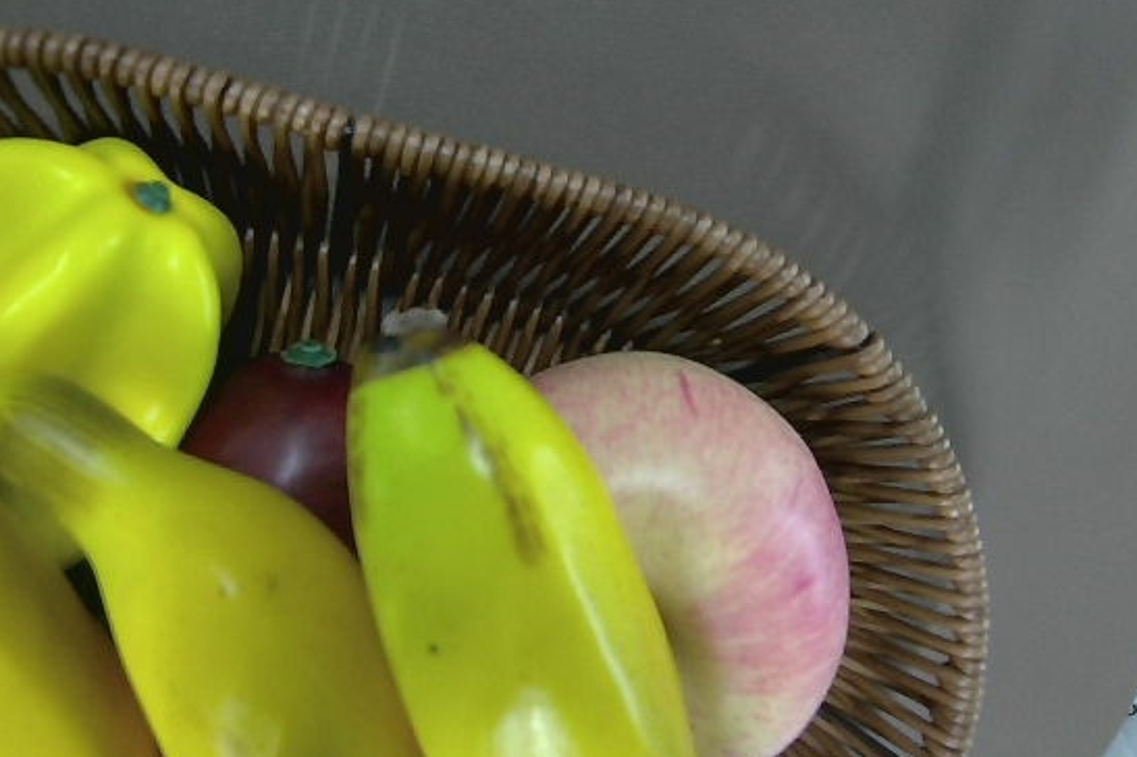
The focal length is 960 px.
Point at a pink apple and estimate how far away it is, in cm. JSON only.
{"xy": [707, 547], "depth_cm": 15.8}
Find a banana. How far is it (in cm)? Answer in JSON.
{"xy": [518, 610], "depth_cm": 12.4}
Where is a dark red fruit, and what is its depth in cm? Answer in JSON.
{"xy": [281, 425], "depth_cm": 17.9}
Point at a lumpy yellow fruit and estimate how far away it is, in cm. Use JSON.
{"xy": [40, 267], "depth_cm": 15.4}
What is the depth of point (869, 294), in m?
0.227
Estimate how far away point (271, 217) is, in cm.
20.9
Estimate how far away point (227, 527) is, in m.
0.142
